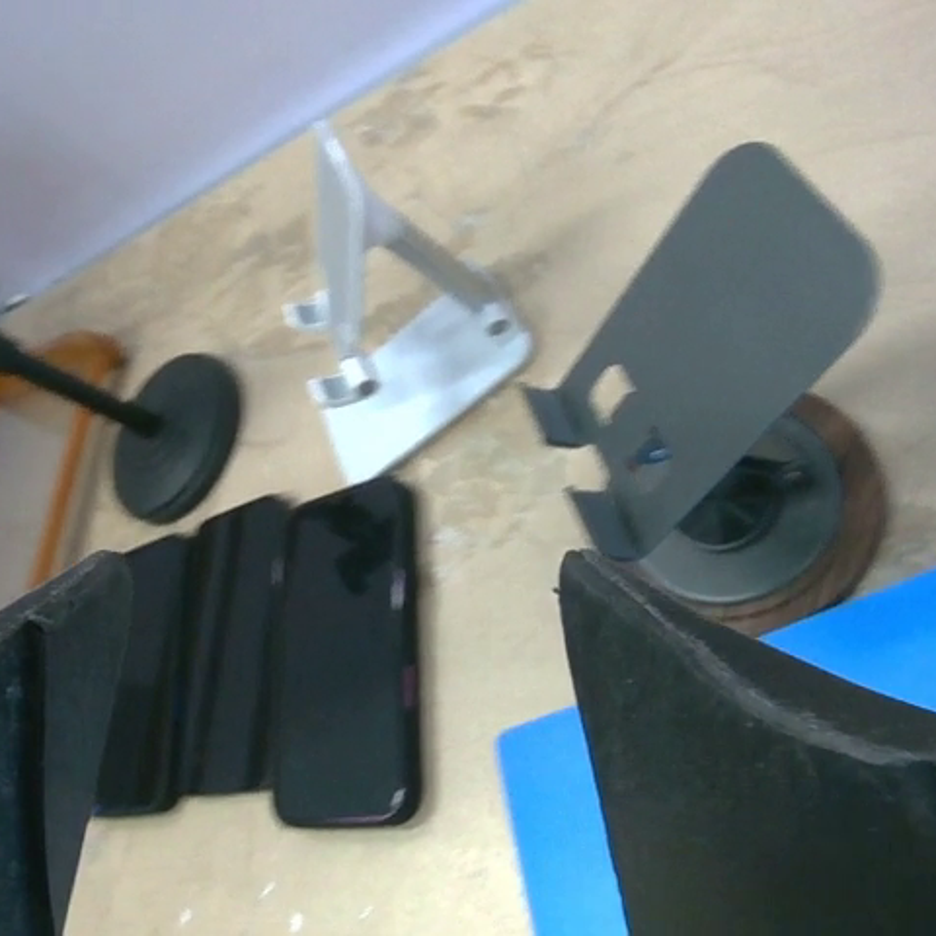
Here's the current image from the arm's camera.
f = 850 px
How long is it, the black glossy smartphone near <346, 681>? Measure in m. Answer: 0.148 m
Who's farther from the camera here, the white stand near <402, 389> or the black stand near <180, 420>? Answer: the black stand
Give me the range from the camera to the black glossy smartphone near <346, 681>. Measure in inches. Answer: 14.4 in
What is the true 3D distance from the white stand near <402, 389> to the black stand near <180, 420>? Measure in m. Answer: 0.162 m
